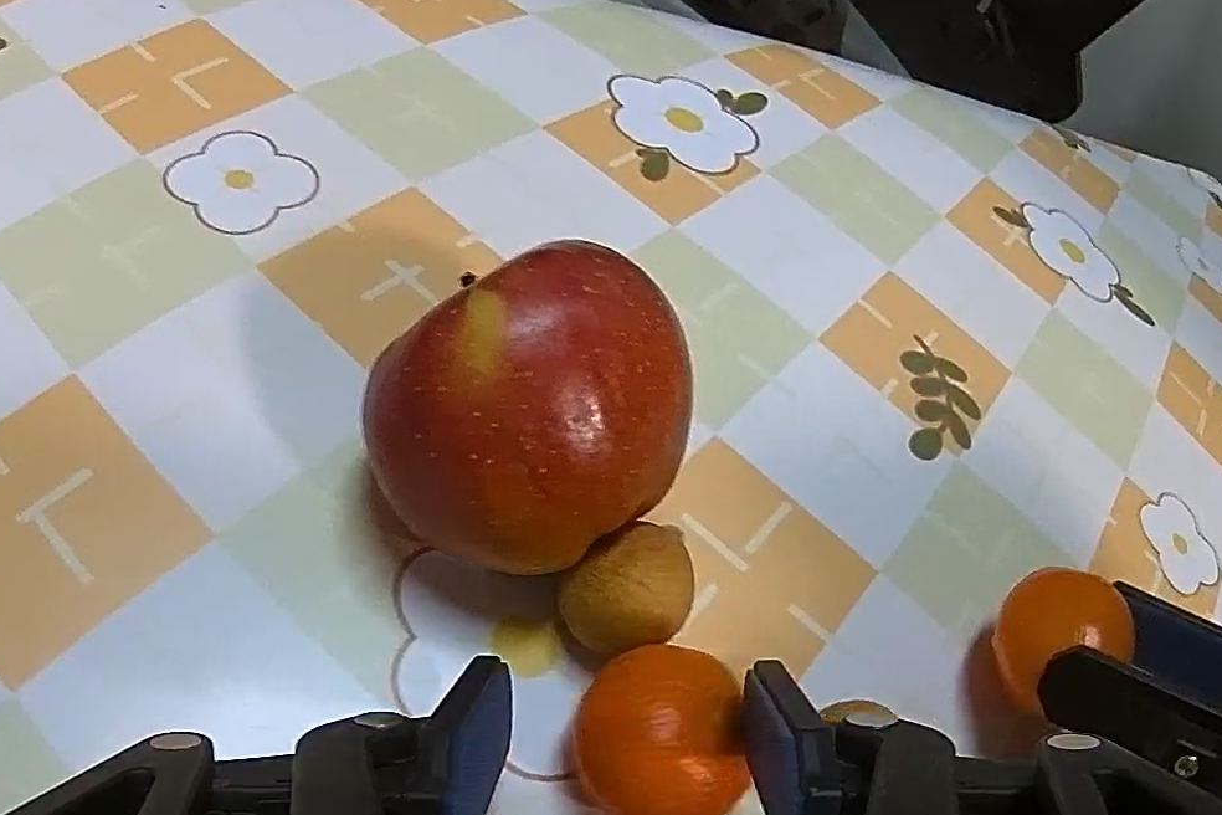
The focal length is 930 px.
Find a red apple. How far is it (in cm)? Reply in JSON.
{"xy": [527, 420], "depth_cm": 16.2}
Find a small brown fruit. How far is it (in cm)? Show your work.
Position in the image: (630, 594)
Edges: (565, 624), (691, 561)
Size in pixels = sqrt((691 - 565)^2 + (624 - 561)^2) = 141 px
Real size: about 2.8 cm
Depth = focal length * real size / size in pixels = 930 * 2.8 / 141 = 18.5 cm
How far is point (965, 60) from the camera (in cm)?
111.4
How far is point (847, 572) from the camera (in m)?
0.23
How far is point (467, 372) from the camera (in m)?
0.16
